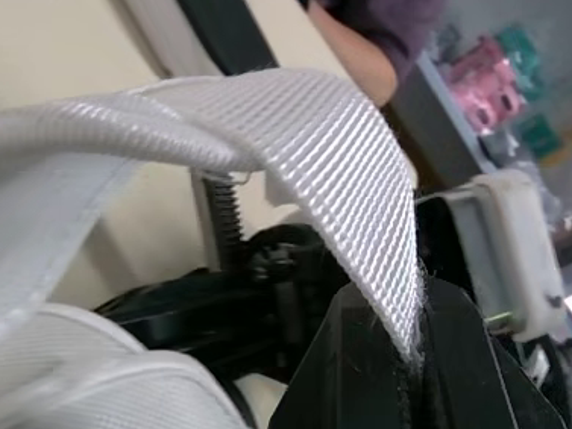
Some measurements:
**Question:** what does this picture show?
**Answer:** a close-up of a white woven strap with its end between black gripper fingers, with machinery and part of a person behind it.

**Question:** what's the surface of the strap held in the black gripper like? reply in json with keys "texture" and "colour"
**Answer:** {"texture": "ribbed woven webbing", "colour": "white"}

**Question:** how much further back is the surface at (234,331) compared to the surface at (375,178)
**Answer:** About 9.3 centimeters.

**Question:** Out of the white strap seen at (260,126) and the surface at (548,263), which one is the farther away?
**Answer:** The surface at (548,263).

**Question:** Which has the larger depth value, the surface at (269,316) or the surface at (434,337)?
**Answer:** The surface at (269,316).

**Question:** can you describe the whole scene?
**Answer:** a white woven strap arches across the view and its frayed end sits at a black gripper. behind it there's a cream surface with dark mechanical parts, and more white material lies at the lower left. in the blurry background you can see someone's arm with a purple sleeve, plus pink and green items in what looks like clear plastic.

